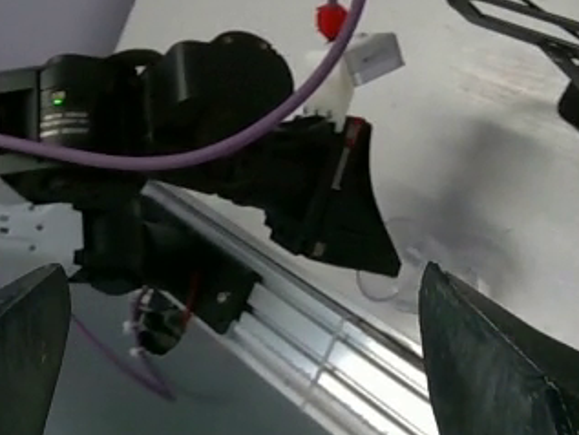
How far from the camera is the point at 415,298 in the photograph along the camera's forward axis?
1.887 ft

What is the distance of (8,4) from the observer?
2.649 feet

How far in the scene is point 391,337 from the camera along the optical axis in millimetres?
583

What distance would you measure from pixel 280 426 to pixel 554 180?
0.31m

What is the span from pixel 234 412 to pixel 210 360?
55mm

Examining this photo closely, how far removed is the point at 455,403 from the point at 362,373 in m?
0.49

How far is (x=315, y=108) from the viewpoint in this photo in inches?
17.58

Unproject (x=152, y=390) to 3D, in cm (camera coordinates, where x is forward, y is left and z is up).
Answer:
(74.5, 14.3, -17.9)

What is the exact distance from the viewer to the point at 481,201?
1.817 ft

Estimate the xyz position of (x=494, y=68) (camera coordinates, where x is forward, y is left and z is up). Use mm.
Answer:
(562, -160, 117)

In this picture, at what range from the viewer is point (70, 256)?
607 mm

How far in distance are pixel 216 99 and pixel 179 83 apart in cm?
2.1

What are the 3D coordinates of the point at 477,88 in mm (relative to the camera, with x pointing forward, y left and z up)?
(568, -148, 102)

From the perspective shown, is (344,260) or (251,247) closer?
(344,260)

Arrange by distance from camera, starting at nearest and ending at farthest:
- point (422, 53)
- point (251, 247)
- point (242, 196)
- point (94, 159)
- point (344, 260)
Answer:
point (94, 159) → point (242, 196) → point (344, 260) → point (422, 53) → point (251, 247)

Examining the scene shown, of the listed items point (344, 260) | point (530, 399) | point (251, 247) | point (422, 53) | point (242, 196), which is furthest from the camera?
point (251, 247)

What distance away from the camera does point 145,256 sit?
2.211 feet

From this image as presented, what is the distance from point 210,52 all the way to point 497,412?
30.5 cm

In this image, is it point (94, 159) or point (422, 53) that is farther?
point (422, 53)

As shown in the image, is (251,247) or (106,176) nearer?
(106,176)

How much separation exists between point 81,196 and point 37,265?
23.8cm

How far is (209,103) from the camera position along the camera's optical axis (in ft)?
1.21

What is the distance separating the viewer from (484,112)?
56.2 centimetres
